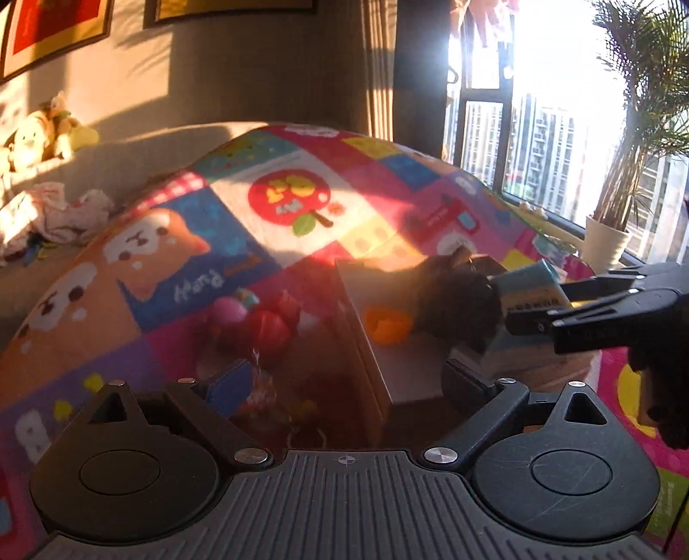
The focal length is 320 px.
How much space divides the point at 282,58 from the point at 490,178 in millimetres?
2402

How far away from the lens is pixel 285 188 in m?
0.481

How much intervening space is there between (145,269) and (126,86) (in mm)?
1196

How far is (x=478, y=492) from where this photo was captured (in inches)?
1.90

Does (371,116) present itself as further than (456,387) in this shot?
Yes

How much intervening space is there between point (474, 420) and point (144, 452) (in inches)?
3.20

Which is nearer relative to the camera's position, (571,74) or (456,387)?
(456,387)

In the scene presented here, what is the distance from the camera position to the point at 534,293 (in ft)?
0.758

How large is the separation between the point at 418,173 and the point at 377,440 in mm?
513

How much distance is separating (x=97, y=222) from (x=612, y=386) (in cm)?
118.9

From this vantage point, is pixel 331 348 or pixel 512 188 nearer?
pixel 331 348

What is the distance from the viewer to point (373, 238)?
47.4 centimetres

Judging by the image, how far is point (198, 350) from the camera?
28.6 centimetres

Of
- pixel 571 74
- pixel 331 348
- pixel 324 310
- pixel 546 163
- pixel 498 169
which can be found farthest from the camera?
pixel 498 169

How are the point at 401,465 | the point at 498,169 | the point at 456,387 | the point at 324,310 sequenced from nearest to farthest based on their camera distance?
the point at 401,465
the point at 456,387
the point at 324,310
the point at 498,169

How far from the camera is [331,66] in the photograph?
3.719 ft

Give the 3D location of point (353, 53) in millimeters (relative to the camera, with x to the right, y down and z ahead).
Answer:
(28, -777, 882)

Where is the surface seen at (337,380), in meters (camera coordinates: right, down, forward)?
(-0.006, 0.084, 0.275)

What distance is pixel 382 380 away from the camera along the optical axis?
18.6 centimetres

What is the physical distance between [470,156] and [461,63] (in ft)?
3.329

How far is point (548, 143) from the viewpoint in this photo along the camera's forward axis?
2.133 metres

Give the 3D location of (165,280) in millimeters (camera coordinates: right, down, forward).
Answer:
(-202, -5, 325)

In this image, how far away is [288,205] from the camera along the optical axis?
464 millimetres
